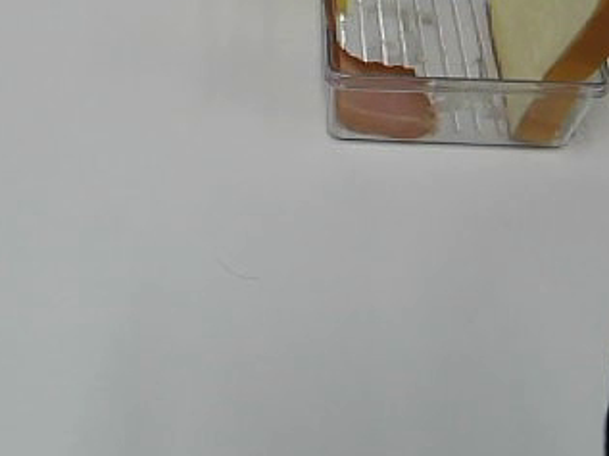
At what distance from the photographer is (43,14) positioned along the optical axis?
0.51m

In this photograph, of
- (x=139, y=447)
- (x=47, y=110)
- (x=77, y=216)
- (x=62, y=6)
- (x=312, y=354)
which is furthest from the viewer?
(x=62, y=6)

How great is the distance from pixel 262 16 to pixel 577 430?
0.27m

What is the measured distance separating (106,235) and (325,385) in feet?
0.39

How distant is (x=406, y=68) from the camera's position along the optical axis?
19.87 inches

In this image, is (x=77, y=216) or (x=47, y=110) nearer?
(x=77, y=216)

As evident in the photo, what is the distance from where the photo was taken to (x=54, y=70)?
0.49m

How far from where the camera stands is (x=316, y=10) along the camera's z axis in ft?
1.75

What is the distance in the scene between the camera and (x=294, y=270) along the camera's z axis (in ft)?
1.40

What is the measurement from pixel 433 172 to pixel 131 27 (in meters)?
0.18

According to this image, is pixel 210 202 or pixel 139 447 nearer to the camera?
pixel 139 447

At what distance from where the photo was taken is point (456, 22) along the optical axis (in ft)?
1.77

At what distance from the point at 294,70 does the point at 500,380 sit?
0.642ft

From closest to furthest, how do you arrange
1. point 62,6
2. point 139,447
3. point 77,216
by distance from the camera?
point 139,447 < point 77,216 < point 62,6

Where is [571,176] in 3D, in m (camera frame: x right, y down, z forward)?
(0.130, -0.026, 0.477)

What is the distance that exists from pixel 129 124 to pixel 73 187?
0.05 m

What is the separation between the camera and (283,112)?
0.48 meters

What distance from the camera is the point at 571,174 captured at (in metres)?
0.48

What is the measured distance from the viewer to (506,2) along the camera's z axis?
1.702 ft

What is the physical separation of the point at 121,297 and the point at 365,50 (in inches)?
7.93

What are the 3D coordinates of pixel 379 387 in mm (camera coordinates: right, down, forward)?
(30, 64, 397)

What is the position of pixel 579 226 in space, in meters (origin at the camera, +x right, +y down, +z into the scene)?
(0.128, -0.002, 0.459)

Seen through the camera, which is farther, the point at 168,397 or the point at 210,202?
the point at 210,202
